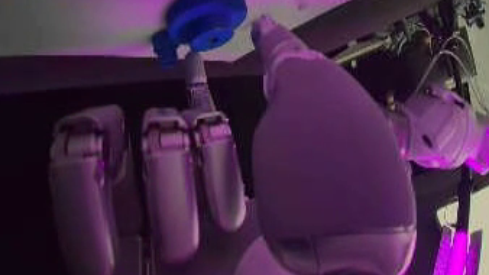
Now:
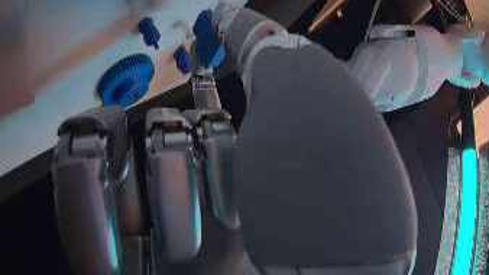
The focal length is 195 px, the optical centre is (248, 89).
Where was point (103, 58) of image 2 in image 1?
out of view
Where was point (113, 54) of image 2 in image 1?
out of view
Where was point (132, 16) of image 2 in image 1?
out of view
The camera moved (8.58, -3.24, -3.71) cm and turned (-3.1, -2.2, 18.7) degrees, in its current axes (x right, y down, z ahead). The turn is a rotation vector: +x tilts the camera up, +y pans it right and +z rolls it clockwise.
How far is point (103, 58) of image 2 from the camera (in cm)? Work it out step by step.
In image 1: out of view, so can't triangulate
Depth by eye ≈ 13.4 cm
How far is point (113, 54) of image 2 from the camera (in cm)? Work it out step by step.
In image 1: out of view, so can't triangulate
Depth by eye ≈ 14.1 cm
